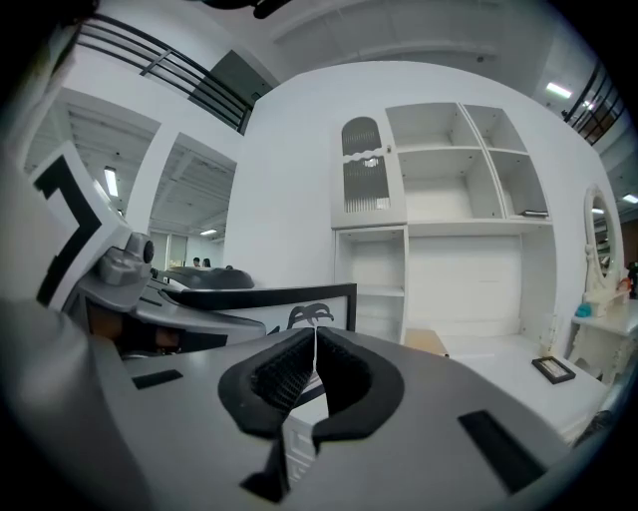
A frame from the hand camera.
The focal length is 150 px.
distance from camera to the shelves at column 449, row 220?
Around 42.9cm.
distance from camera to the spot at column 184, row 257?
Around 513.8cm.
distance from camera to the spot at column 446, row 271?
Around 61.0cm.
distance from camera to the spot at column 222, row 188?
Around 227.0cm.
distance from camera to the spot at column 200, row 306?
Around 9.7cm.
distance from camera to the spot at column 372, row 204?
Around 55.1cm.
